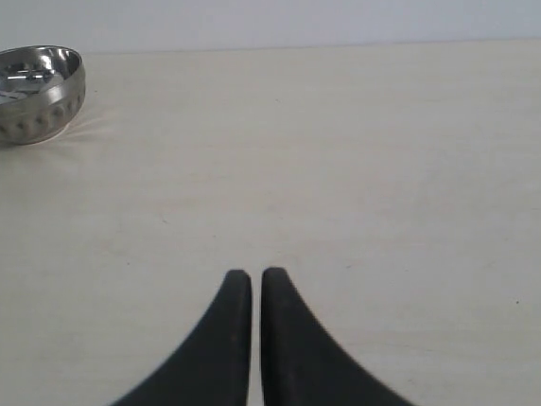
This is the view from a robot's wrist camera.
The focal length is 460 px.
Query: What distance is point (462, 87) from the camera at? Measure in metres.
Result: approx. 0.533 m
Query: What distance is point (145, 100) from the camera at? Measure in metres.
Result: approx. 0.541 m
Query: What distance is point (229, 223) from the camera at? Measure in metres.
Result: approx. 0.376 m
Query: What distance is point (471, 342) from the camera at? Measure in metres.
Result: approx. 0.291 m
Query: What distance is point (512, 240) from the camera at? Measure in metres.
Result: approx. 0.352 m
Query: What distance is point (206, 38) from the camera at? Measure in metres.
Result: approx. 0.636 m
